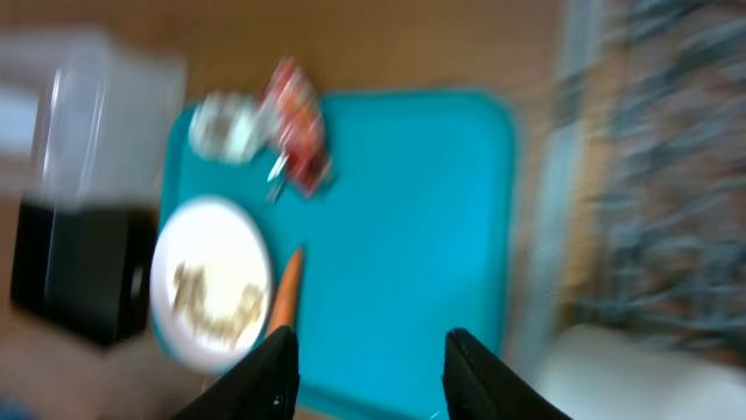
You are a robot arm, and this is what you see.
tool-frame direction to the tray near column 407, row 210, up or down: down
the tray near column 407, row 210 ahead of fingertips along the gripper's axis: 24.6 centimetres
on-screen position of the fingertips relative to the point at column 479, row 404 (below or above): above
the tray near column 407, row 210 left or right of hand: right
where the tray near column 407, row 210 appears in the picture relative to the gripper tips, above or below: above
